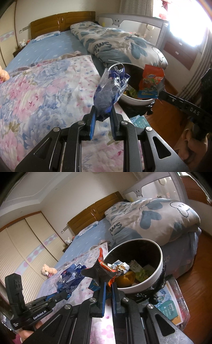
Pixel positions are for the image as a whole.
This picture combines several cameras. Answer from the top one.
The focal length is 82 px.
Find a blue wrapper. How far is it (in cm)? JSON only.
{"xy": [111, 91], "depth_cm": 10.7}
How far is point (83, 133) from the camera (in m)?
0.068
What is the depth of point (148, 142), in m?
0.047
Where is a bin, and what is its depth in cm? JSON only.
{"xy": [132, 99], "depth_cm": 20.7}
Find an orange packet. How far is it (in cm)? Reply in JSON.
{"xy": [151, 82], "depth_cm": 15.4}
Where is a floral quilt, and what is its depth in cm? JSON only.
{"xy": [39, 92], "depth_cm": 21.6}
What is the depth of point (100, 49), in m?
0.428
